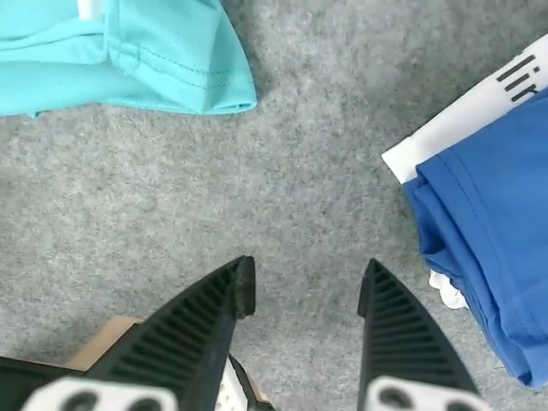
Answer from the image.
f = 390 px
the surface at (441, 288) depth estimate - 23.8 centimetres
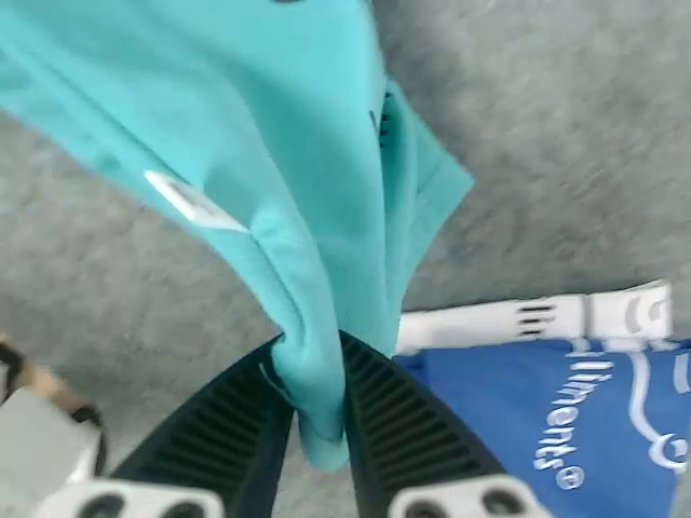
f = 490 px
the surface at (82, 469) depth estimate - 24.9 centimetres
